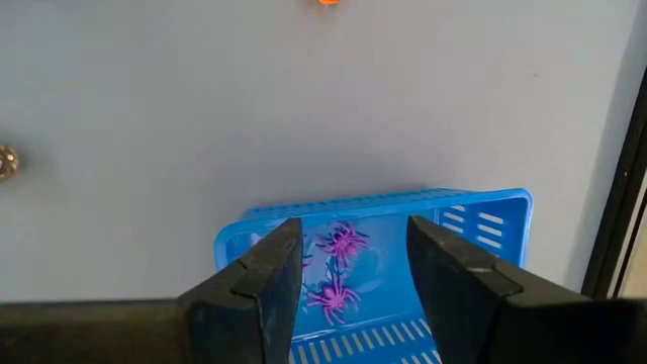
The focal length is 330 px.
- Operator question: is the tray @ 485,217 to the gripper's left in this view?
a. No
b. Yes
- a
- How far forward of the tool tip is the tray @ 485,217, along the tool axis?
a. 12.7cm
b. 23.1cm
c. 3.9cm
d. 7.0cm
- d
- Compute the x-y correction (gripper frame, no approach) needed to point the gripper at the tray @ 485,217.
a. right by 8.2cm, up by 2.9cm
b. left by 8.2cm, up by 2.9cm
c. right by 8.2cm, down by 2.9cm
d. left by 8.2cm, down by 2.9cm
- c
